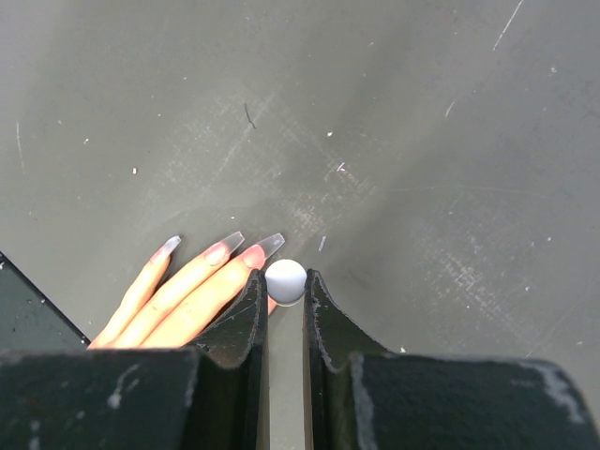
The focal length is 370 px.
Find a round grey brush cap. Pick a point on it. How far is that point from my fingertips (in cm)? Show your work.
Where the fingertips would meet: at (290, 278), depth ≈ 14.9 cm
Round grey brush cap: at (286, 276), depth ≈ 13.0 cm
Forward = object depth - fingertip depth = 13.0 - 14.9 = -1.9 cm
Right of the fingertips ≈ -0.1 cm
Down from the fingertips ≈ -0.3 cm
Straight-line distance = sqrt(forward^2 + right^2 + down^2) = sqrt((-1.9)^2 + (-0.1)^2 + (-0.3)^2) = 1.9 cm
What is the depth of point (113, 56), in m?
0.199
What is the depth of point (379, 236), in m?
0.177
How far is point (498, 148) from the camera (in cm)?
15.9
